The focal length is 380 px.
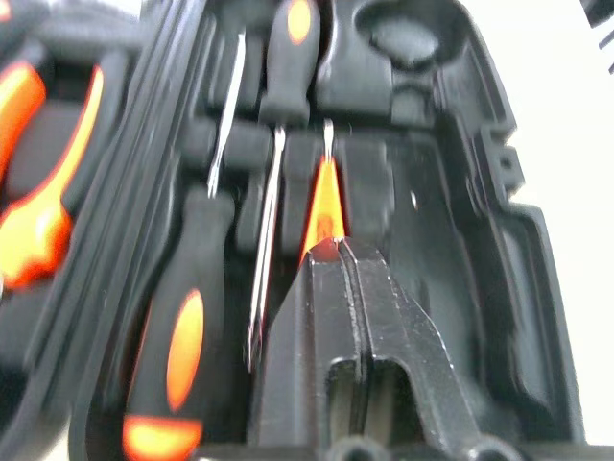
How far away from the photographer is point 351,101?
0.169m

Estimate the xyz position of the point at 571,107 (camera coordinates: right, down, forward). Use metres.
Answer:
(0.149, -0.070, 0.212)

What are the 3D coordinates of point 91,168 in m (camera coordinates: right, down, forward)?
(-0.075, -0.022, 0.131)

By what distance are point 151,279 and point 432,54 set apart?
0.551ft

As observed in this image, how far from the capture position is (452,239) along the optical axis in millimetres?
155

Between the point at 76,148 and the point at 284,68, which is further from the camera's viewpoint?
the point at 284,68

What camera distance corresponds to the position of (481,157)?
0.499 feet

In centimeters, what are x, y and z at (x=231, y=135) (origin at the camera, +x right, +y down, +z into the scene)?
(-3.0, -3.7, 14.9)

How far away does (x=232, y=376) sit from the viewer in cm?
11.3

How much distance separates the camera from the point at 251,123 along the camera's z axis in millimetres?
163

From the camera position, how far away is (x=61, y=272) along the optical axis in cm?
11.1

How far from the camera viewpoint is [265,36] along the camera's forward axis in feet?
0.620

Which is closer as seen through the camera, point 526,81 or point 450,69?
point 450,69

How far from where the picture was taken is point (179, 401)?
4.00 inches

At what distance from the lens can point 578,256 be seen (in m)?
0.164

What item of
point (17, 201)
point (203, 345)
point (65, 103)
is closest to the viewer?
point (203, 345)

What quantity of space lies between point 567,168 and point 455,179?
0.241 feet

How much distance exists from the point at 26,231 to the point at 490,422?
16.1 centimetres

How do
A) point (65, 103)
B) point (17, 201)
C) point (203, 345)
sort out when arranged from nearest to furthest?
point (203, 345) → point (17, 201) → point (65, 103)

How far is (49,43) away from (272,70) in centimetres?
9.8

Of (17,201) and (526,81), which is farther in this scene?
(526,81)

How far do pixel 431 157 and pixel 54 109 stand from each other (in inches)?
6.38
